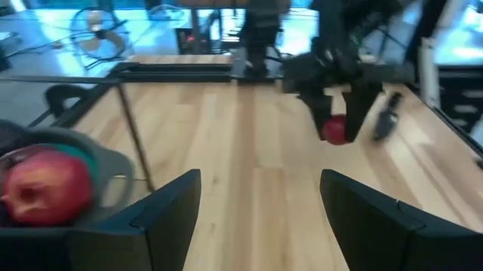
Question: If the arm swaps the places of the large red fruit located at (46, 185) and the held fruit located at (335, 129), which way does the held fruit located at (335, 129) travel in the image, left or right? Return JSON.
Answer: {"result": "left"}

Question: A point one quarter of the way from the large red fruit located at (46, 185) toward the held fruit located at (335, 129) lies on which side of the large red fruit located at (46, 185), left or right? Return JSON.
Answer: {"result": "right"}

